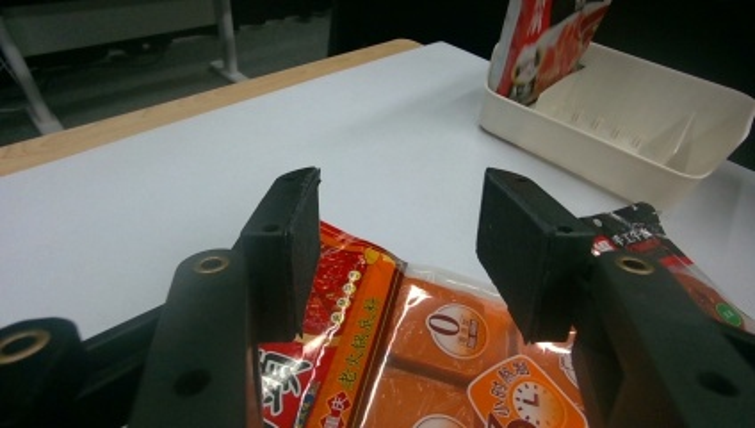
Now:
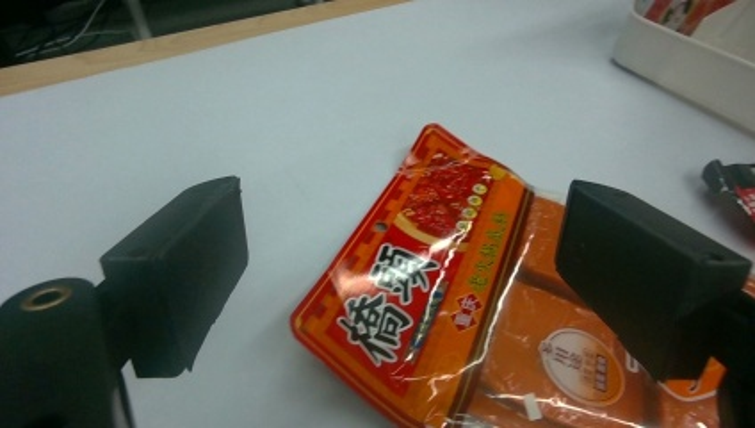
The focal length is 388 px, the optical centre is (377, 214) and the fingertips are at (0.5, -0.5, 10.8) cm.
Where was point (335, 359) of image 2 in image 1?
out of view
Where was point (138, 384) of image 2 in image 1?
out of view
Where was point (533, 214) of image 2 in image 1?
[401, 297]
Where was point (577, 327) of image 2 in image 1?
[440, 411]
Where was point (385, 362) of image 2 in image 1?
out of view
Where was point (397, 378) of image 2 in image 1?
out of view
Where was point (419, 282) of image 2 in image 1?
[291, 387]
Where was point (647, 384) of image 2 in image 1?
out of view
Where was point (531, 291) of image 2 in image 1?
[398, 380]
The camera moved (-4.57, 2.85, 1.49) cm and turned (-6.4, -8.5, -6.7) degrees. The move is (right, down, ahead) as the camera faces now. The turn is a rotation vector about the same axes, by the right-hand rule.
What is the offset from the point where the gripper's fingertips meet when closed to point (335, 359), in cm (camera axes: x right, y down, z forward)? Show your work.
In image 1: out of view, so can't triangulate
Estimated depth ≈ 16.2 cm
Right of the camera = (x − centre x) × depth ÷ focal length = (335 − 377) × 16.2 ÷ 388 = -1.8 cm
Down from the camera = (y − centre y) × depth ÷ focal length = (359 − 214) × 16.2 ÷ 388 = 6.1 cm
Offset = (right, down, depth) − fingertips = (-1.8, 6.1, 16.2) − (0.5, -0.5, 10.8) = (-2.3, 6.6, 5.4) cm
Would the fingertips close on that exact spot? no
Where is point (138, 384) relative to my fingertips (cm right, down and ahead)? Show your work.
In image 1: out of view, so can't triangulate
Estimated depth ≈ 16.8 cm
Right of the camera ≈ -10.5 cm
Down from the camera ≈ 7.4 cm
Offset = (right, down, depth) − fingertips = (-10.5, 7.4, 16.8) − (0.5, -0.5, 10.8) = (-11.0, 7.9, 6.0) cm
Would the fingertips close on that exact spot? no
